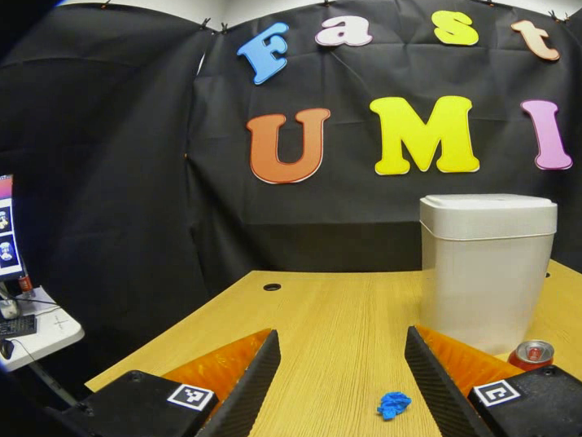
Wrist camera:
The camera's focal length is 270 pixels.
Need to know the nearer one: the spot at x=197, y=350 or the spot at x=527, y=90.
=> The spot at x=197, y=350.
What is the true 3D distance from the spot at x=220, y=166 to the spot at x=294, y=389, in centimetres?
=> About 79 cm.
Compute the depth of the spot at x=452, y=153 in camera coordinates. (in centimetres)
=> About 66 cm.
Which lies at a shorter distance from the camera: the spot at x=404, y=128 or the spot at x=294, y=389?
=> The spot at x=294, y=389.
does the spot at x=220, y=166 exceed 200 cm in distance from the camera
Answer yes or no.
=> No.
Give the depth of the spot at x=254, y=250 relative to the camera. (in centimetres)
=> About 90 cm.
